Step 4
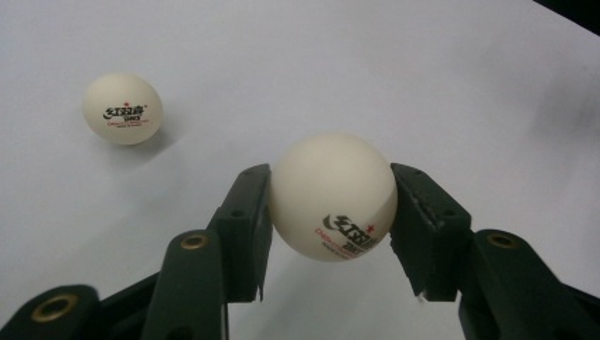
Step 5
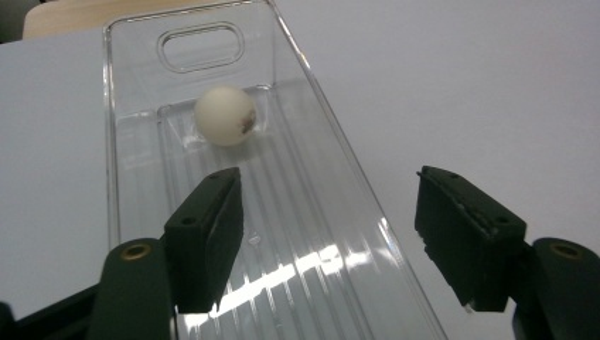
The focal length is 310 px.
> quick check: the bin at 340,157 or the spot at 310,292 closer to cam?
the spot at 310,292
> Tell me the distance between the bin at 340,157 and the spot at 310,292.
about 94 mm
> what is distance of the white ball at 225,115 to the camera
about 197 mm
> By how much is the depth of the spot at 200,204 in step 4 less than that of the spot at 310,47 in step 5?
103 mm
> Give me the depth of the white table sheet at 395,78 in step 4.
about 262 mm
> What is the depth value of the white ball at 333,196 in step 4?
about 67 mm
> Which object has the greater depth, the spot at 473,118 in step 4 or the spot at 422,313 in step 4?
the spot at 473,118 in step 4
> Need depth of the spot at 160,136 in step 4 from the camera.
about 193 mm
